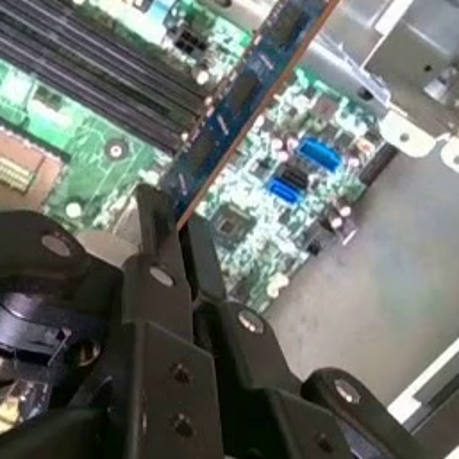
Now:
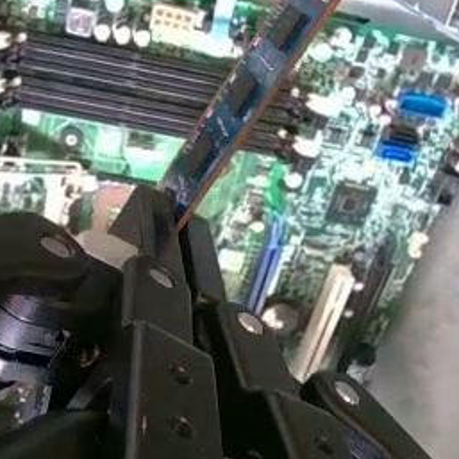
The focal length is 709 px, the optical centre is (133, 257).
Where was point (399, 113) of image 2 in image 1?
[297, 155]
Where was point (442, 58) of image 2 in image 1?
[349, 116]
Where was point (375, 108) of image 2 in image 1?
[278, 142]
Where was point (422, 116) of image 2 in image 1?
[316, 165]
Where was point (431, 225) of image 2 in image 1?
[294, 271]
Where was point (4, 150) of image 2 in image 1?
out of view
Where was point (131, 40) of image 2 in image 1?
out of view
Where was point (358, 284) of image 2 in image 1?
hidden
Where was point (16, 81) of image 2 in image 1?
out of view
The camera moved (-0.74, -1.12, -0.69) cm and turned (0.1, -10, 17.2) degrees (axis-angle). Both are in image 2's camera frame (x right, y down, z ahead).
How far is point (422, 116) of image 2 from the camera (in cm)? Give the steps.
In image 1: (316, 165)
Lens distortion: small
Without the rotation = (316, 165) rotated by (-0.1, 10, -17.2) degrees = (415, 89)
Shift in y = 89 - 116 = -27 px
Pixels from centre = 89 - 257 = -168 px
Depth = (focal length · move down - pixels from centre · move ahead) / shift = (709 · (-1.12) - (-168) · (-0.69)) / (-27) = (-794.08 - 115.92) / (-27) = -910 / (-27) = 33.7 cm
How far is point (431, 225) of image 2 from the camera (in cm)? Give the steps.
In image 1: (294, 271)
Lens distortion: small
Without the rotation = (294, 271) rotated by (-0.1, 10, -17.2) degrees = (426, 203)
Shift in y = 203 - 225 = -22 px
Pixels from centre = 203 - 257 = -54 px
Depth = (focal length · move down - pixels from centre · move ahead) / shift = (709 · (-1.12) - (-54) · (-0.69)) / (-22) = (-794.08 - 37.26) / (-22) = -831.34 / (-22) = 37.8 cm
